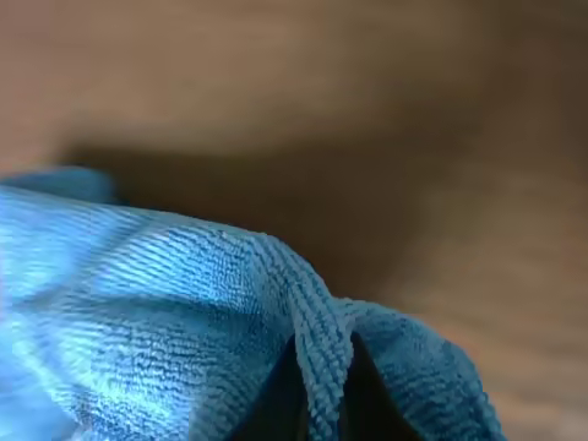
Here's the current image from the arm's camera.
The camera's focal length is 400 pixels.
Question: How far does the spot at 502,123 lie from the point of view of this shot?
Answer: ~7.2 inches.

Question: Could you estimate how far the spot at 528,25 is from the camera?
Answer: ~7.1 inches.

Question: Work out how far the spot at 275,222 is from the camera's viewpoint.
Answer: ~7.4 inches.

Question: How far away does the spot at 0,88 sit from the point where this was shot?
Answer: ~7.4 inches.

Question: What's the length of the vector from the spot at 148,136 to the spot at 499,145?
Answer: ~6.5 inches.

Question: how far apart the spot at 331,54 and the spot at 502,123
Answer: ~3.5 inches.

